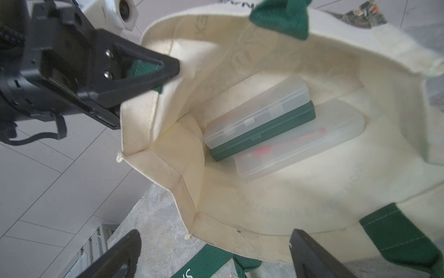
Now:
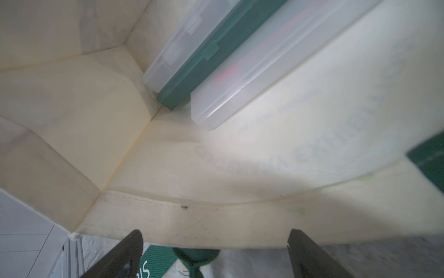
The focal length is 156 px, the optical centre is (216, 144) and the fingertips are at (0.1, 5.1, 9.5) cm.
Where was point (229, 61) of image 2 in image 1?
[264, 144]
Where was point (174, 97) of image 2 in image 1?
[222, 154]
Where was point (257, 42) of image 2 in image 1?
[284, 141]
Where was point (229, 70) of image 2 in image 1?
[264, 151]
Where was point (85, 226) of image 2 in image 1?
[193, 231]
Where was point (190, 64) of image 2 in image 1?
[239, 139]
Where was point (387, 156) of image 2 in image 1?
[351, 220]
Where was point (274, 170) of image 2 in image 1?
[292, 218]
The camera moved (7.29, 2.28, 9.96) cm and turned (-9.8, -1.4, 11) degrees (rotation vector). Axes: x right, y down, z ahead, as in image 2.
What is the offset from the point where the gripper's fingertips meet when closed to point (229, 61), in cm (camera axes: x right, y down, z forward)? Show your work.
Same point in image 1: (264, 144)
Lens distortion: small, but non-square pixels can throw off triangulation
Estimated depth ≈ 17.3 cm
Right of the camera ≈ 1.4 cm
Down from the camera ≈ -8.6 cm
From the fingertips = (right, down, depth) - fingertips = (1.4, -8.6, 17.3) - (0.1, 5.1, 9.5) = (1.3, -13.7, 7.8) cm
Between the fingers? no
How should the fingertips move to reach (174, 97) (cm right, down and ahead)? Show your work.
Same point in image 1: (222, 154)
Lens distortion: small
Corrected for the turn = (222, 154) rotated by (9.8, 1.4, -11) degrees = (225, 126)
Parallax in x = 225 - 174 = 51 px
Pixels from centre = 225 - 216 = 9 px
Depth = (focal length × move right - pixels from centre × move ahead) / parallax = (156 × 7.29 - 9 × 9.96) / 51 = (1137.24 - 89.64) / 51 = 1047.6 / 51 = 20.5 cm
Right of the camera ≈ -5.5 cm
Down from the camera ≈ -5.8 cm
From the fingertips = (right, down, depth) - fingertips = (-5.5, -5.8, 20.5) - (0.1, 5.1, 9.5) = (-5.6, -10.9, 11.0) cm
Between the fingers? no
